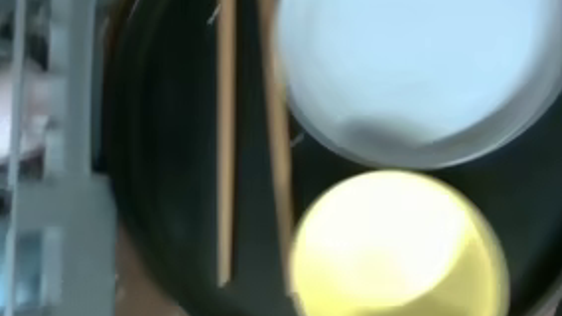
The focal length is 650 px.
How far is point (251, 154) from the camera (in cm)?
46.9
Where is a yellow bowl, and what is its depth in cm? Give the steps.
Position in the image: (398, 267)
Endpoints: (292, 279), (507, 279)
Span in the image = 507 - 292 = 215 px
Actual span ≈ 12.2 cm
Distance from the camera = focal length × actual span / span in the image = 650 × 12.2 / 215 = 36.9 cm
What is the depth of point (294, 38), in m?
0.445
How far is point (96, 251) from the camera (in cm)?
50.5
